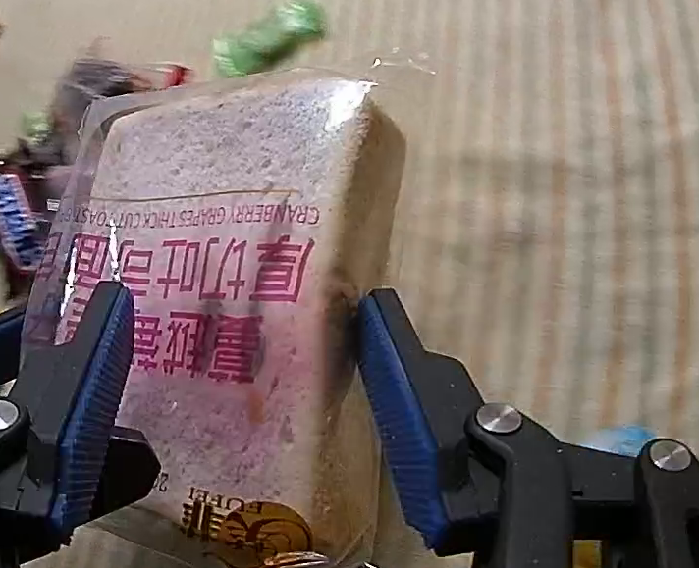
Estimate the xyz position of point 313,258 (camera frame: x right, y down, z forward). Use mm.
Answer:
(-7, -5, 115)

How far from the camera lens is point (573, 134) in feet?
0.569

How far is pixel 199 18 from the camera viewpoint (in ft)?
0.845

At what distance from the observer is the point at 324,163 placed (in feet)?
0.395

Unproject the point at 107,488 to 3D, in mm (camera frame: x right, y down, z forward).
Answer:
(-43, 40, 103)

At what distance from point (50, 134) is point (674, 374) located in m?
0.256

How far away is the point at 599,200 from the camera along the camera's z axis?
16.5 centimetres

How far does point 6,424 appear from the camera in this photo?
0.072 metres

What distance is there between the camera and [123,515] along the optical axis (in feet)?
0.393

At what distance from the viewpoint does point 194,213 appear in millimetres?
128

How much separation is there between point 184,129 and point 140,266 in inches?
1.35

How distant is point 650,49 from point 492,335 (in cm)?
10.4

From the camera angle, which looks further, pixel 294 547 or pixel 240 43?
pixel 240 43

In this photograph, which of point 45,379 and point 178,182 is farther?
point 178,182

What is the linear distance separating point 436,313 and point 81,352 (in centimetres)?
10.8

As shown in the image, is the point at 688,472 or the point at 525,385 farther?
the point at 525,385

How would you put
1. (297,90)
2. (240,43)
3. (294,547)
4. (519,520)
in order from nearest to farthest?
(519,520) < (294,547) < (297,90) < (240,43)

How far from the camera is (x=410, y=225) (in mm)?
187

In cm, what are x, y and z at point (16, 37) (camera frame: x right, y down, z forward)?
(-21.5, -15.5, 32.5)

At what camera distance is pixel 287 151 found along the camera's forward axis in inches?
4.89

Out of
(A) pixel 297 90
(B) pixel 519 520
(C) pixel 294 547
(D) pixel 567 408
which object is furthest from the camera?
(D) pixel 567 408

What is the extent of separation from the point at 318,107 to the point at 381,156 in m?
0.017

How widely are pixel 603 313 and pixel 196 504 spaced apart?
0.112 metres
